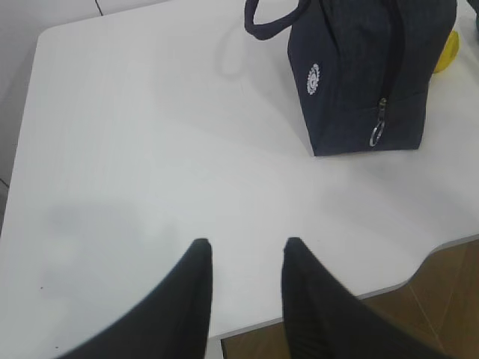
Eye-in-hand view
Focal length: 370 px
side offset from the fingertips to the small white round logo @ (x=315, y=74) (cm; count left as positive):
-8.2
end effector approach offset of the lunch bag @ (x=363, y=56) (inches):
10.3
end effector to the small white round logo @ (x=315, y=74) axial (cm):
33.2
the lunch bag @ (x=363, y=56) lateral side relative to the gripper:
right
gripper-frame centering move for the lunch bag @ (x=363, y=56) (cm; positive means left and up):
[-11.1, 4.8]
